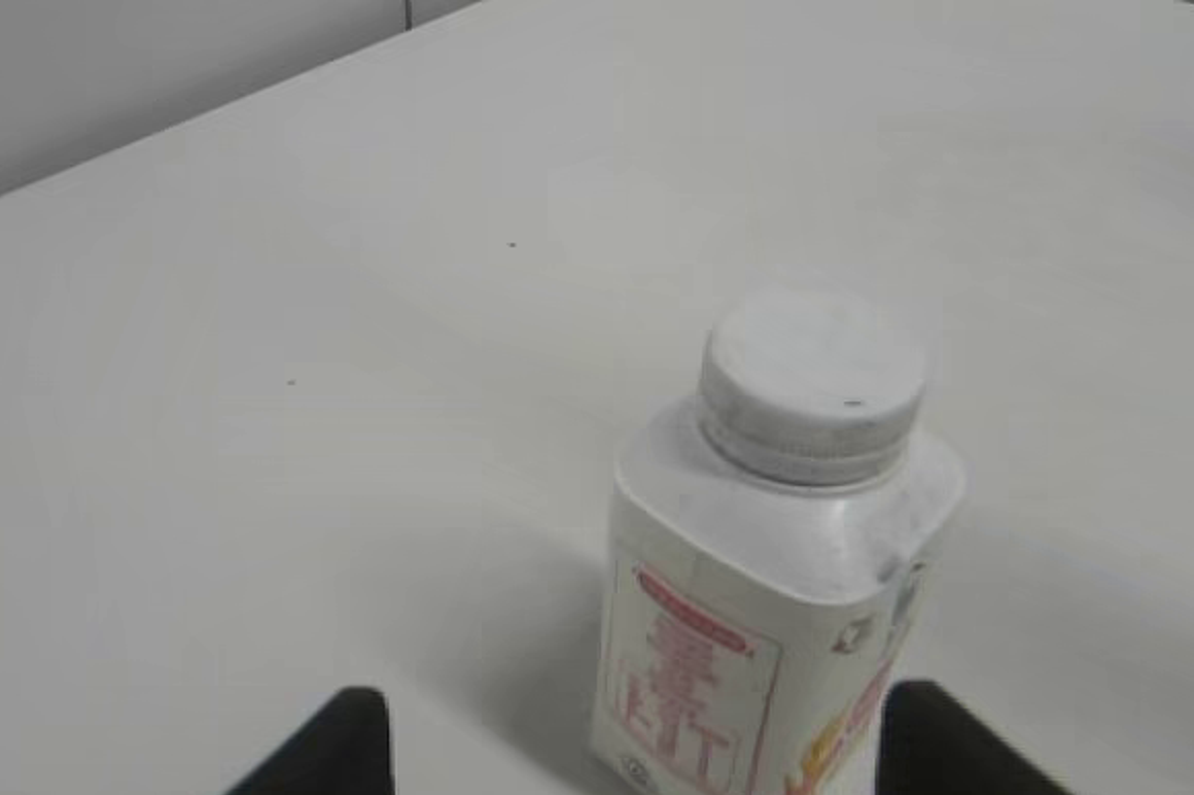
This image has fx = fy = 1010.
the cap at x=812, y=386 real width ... 3 cm
